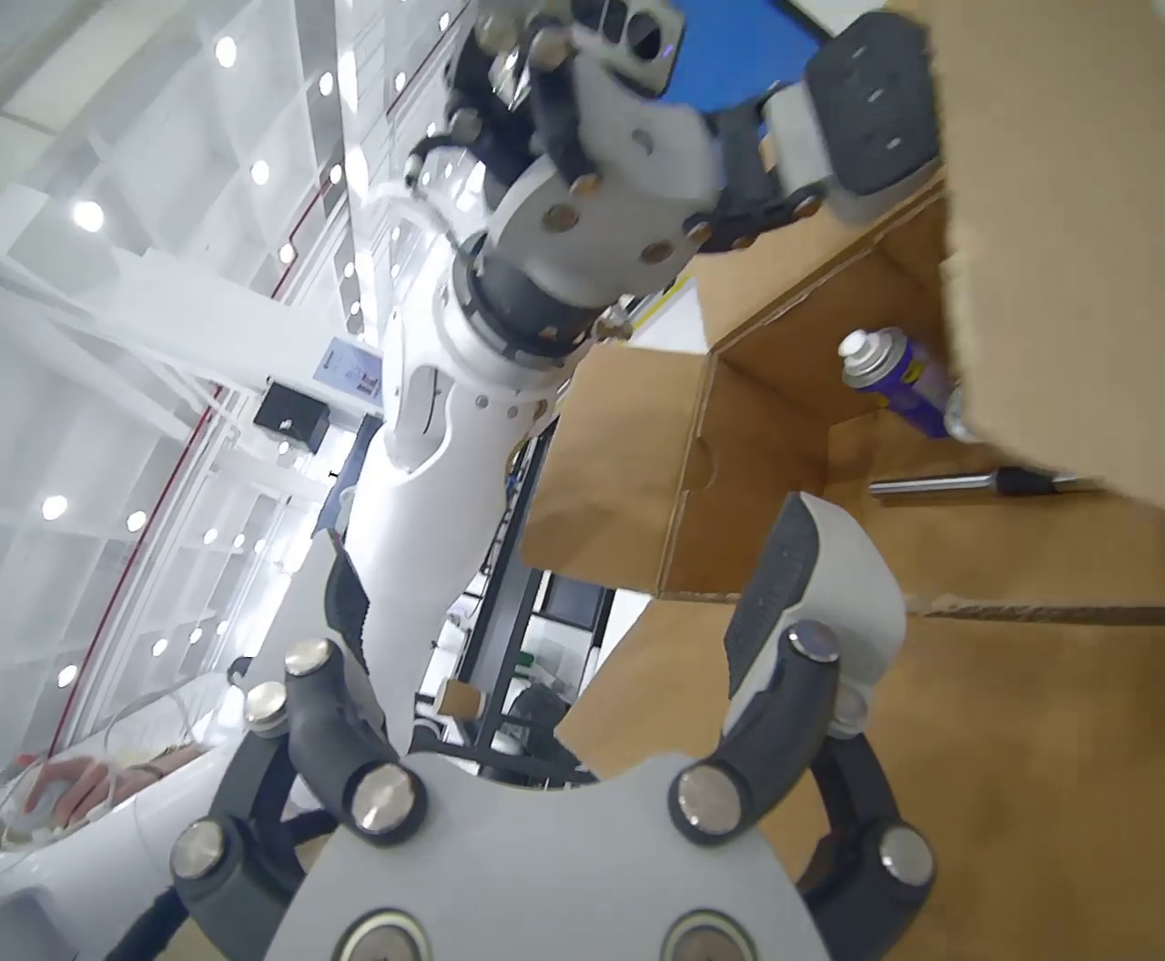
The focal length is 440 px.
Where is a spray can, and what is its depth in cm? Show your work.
Position in the image: (884, 365)
Edge pixels: (883, 405), (921, 347)
Size in pixels = √((921 - 883)² + (405 - 347)²) = 69 px
Physical size ≈ 4.4 cm
Depth = focal length × physical size / size in pixels = 440 × 4.4 / 69 = 28.1 cm
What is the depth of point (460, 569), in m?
0.25
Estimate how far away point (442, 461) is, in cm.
22.2
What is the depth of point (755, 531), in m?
0.39
